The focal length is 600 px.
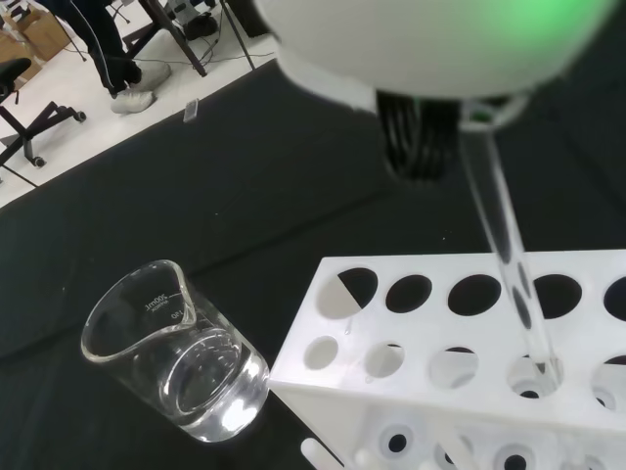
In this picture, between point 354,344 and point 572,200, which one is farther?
point 572,200

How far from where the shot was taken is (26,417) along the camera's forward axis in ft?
1.570

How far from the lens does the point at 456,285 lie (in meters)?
0.246

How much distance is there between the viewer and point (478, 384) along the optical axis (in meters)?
0.210

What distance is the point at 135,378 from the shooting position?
325 mm

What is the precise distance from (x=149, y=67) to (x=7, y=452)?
3039 mm

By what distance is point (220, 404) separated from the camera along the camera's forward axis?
0.351m

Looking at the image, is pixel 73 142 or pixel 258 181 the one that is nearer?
pixel 258 181

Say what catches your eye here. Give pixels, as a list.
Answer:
- beaker [176,353]
- clear glass rod [510,264]

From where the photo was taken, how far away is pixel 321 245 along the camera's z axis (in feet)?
1.471

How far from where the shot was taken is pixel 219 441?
1.199 ft

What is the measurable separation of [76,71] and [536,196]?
448.3cm

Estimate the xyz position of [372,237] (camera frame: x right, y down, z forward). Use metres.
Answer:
(0.040, 0.001, 0.426)

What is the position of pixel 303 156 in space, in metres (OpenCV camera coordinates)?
(-0.011, -0.074, 0.550)

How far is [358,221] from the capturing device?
446 mm

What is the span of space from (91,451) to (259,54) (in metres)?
2.599

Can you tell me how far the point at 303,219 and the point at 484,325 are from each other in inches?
10.67

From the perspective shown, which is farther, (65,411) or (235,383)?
(65,411)
